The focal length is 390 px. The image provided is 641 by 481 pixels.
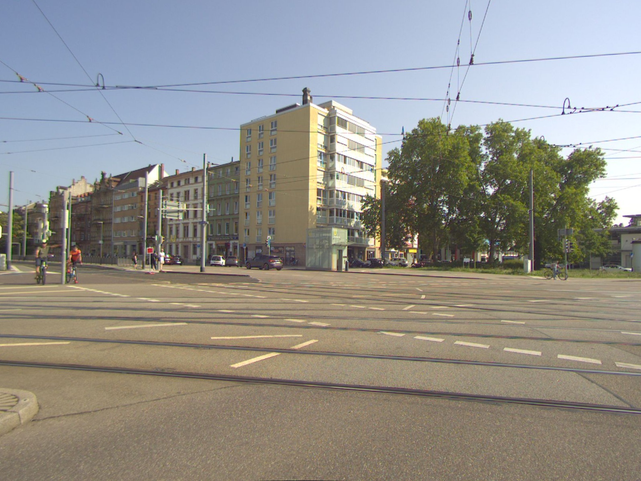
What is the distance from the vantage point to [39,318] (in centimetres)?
796

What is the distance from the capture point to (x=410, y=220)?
2281 inches

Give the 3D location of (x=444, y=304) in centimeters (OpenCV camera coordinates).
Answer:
(366, 181, 1180)

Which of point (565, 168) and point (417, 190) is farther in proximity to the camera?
point (565, 168)

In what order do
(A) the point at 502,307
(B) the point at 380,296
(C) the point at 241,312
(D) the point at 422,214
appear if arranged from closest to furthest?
(C) the point at 241,312 < (A) the point at 502,307 < (B) the point at 380,296 < (D) the point at 422,214

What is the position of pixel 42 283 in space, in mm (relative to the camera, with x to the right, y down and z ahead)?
(-11420, 1695, 15721)

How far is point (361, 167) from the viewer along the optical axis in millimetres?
66196

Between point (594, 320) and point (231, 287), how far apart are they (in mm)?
12300

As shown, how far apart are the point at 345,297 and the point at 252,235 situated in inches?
2046

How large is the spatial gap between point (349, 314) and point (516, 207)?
45710 mm

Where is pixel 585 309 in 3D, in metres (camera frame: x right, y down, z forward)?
(7.43, 1.85, 11.39)

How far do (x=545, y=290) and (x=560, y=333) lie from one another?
449 inches

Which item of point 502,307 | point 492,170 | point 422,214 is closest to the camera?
point 502,307

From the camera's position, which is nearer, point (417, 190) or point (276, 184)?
point (417, 190)

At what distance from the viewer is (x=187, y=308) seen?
9.83 meters

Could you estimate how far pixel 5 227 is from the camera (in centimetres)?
2904

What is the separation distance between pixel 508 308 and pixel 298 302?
5888mm

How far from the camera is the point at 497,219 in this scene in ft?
204

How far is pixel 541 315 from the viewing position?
10.1 meters

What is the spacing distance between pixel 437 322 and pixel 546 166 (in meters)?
50.4

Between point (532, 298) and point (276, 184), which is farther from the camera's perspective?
point (276, 184)

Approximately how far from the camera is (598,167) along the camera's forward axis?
197ft

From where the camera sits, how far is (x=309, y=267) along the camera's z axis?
40.6 metres
